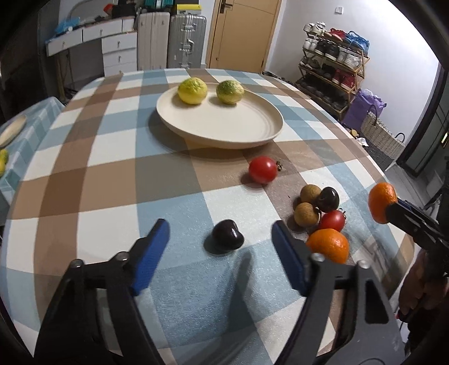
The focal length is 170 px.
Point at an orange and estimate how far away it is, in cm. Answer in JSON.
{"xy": [328, 244], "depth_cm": 10.9}
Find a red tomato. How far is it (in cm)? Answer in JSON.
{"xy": [263, 169], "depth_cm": 17.3}
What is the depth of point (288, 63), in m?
1.848
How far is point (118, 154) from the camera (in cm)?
18.6
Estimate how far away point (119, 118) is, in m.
0.239
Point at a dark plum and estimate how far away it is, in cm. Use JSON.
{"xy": [227, 234], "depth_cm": 12.4}
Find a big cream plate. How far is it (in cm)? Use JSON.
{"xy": [224, 129], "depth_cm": 24.6}
